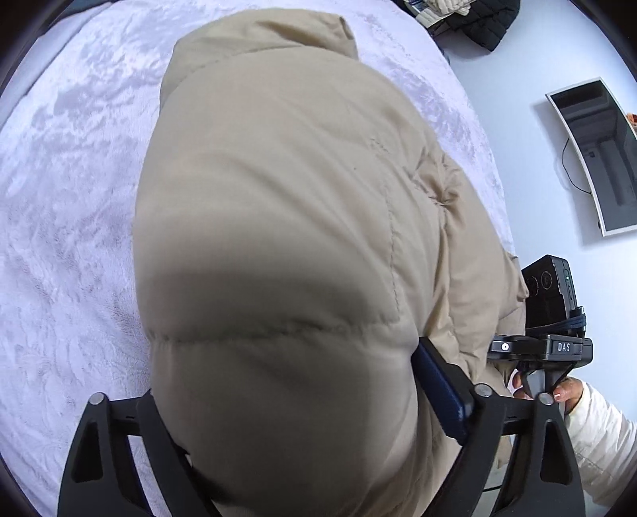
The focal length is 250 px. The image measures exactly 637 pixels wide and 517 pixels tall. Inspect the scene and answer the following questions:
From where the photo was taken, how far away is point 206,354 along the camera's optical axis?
0.203 feet

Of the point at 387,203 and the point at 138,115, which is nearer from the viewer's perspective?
the point at 387,203

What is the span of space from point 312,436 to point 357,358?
0.029m

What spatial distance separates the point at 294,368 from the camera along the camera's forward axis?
67 millimetres

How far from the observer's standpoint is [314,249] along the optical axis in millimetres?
72

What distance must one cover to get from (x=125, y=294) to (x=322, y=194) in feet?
0.448

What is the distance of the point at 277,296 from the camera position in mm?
67

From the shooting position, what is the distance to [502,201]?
42.2cm

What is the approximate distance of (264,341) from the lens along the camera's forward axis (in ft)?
0.218

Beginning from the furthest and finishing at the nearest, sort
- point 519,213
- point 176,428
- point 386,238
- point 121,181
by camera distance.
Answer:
point 519,213 → point 121,181 → point 386,238 → point 176,428

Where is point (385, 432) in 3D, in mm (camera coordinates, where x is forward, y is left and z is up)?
(73, -24, -58)

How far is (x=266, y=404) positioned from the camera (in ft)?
0.203

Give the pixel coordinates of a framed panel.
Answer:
(597, 158)

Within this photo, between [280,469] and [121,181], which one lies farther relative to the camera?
[121,181]

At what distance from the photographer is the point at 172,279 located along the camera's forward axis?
6.2 centimetres

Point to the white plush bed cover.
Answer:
(59, 238)

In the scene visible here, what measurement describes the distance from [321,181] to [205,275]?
4.8cm

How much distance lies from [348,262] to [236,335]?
40 millimetres

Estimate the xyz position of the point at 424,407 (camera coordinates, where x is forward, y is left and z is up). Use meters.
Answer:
(0.088, -0.045, -0.059)

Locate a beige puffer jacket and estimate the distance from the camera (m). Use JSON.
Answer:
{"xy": [278, 198], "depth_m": 0.072}
